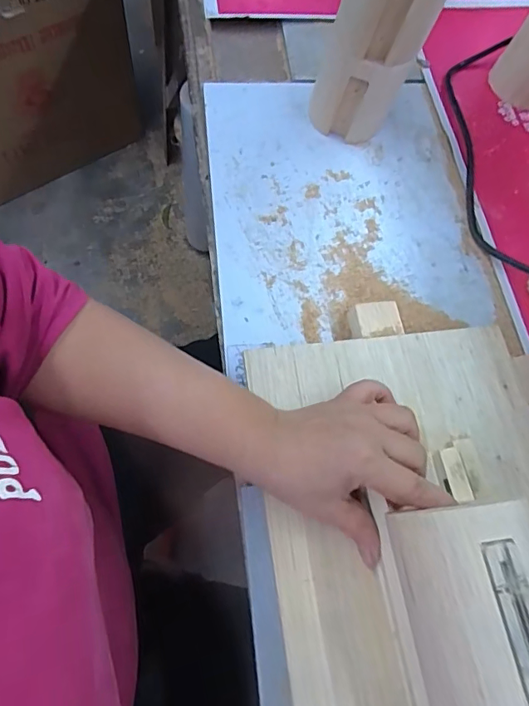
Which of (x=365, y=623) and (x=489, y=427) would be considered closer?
(x=365, y=623)

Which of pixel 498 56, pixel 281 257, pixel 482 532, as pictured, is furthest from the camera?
pixel 498 56

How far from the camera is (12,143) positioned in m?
1.006

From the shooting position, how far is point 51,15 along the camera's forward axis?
80.3 cm

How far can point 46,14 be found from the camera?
79.5cm

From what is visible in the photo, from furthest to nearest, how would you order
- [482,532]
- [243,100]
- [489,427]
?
[243,100] → [489,427] → [482,532]

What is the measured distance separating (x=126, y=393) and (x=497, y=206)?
0.408 meters

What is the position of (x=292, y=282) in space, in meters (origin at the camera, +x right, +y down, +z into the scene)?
(0.025, -0.065, 0.438)

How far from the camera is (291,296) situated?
0.434 m

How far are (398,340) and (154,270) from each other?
868 millimetres

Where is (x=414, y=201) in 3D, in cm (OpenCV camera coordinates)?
(15.0, -15.5, 48.9)

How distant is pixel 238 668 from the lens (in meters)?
0.441

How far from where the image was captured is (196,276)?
1165mm

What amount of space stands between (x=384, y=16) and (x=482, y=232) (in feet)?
0.720

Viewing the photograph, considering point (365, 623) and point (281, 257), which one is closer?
point (365, 623)

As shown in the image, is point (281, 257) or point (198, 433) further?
point (281, 257)

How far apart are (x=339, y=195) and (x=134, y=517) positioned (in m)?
0.366

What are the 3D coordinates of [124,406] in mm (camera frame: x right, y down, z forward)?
(-87, 31, 306)

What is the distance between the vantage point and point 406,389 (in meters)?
0.395

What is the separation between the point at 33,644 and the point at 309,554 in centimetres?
19.2

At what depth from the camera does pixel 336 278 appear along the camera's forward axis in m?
0.445

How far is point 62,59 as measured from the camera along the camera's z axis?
88.0 centimetres

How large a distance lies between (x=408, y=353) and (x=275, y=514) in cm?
15.9
